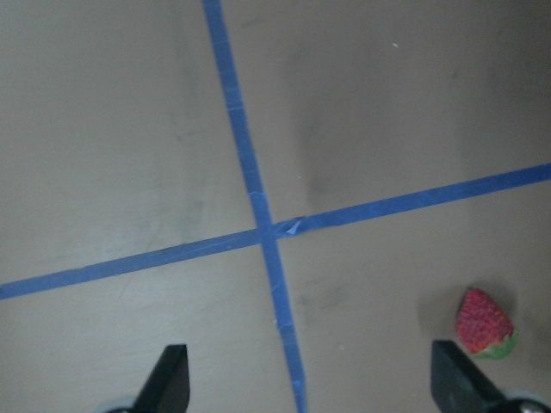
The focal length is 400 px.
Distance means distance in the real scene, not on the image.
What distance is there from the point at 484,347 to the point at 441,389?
0.106m

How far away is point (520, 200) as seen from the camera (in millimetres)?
237

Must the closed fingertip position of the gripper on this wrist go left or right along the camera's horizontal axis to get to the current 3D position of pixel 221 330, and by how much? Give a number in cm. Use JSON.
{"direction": "left", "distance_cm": 4.8}

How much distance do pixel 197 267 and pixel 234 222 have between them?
37 millimetres

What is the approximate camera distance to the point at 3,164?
0.240 metres

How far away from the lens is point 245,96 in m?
0.229

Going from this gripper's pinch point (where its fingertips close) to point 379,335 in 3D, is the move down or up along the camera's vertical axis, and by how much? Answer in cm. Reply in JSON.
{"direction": "down", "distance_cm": 2.3}

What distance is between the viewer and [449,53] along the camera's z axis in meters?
0.222

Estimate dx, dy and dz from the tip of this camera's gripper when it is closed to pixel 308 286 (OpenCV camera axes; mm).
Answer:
(8, -8, 90)

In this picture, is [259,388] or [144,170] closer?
[144,170]

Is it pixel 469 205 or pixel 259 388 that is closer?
pixel 469 205

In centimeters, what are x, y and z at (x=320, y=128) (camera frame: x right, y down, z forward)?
(2.6, -4.6, 23.2)

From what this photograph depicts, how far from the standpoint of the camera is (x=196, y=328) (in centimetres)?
25.7

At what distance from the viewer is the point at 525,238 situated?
0.792ft

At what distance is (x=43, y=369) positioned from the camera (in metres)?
0.265

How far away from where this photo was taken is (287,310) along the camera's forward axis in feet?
0.831

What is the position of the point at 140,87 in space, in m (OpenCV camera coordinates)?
(-0.078, -0.069, 0.230)

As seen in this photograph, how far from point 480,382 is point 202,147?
0.591 ft

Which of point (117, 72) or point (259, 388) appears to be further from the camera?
point (259, 388)

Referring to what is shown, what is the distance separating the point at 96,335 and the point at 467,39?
0.287m

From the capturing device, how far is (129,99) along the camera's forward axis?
23.1cm

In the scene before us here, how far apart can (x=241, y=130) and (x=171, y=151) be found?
4.3 centimetres

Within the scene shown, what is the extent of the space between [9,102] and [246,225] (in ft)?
0.513

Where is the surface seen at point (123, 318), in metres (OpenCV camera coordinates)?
(-0.098, 0.071, 0.257)

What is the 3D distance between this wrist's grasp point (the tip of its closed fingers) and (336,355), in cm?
10.8
